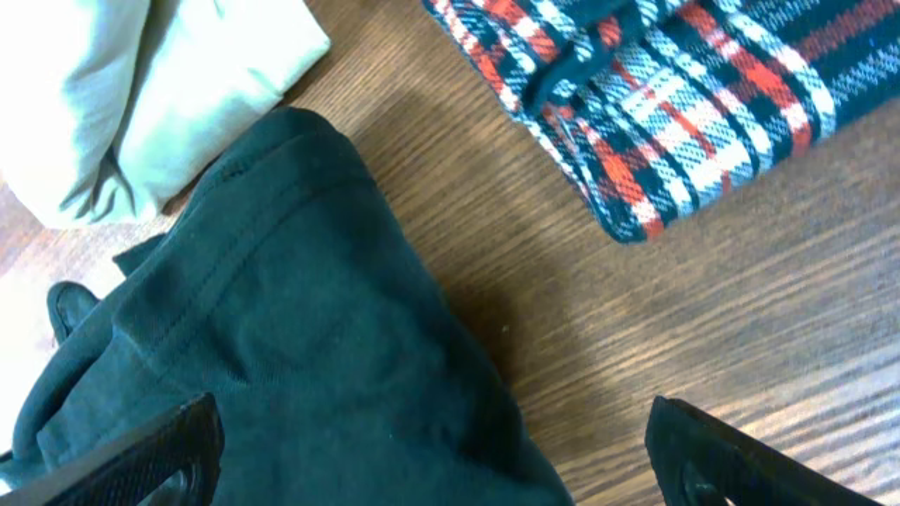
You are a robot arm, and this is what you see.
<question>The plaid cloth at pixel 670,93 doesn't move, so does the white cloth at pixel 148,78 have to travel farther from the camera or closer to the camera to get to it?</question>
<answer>Closer</answer>
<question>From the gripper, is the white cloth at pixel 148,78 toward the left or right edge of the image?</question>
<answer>Left</answer>
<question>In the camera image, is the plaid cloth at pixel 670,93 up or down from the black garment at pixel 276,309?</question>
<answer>Up</answer>
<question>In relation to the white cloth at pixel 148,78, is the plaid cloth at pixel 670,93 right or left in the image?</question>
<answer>Right</answer>
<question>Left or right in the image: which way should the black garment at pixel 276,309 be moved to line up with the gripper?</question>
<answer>Right</answer>
